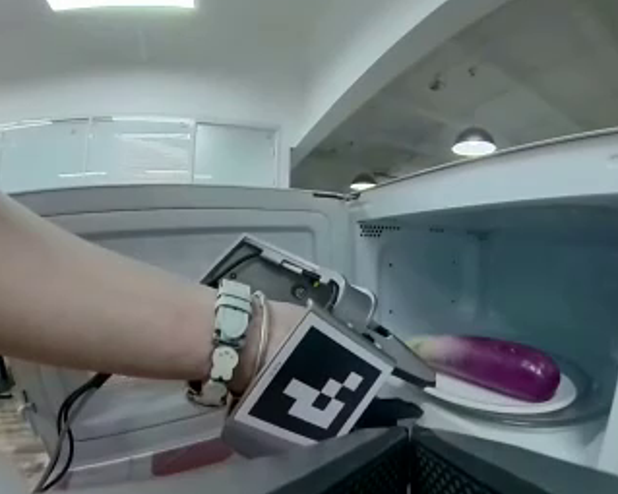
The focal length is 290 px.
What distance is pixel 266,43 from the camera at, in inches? It's about 123.9 inches away.
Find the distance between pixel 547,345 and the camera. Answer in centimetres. 31.0 centimetres or so.
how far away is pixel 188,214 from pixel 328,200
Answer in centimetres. Around 14.2 centimetres.
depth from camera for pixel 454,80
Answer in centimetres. It's about 296.3 centimetres away.
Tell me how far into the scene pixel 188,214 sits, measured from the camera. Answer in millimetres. The depth is 280 millimetres.
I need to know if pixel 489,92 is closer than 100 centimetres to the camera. No.
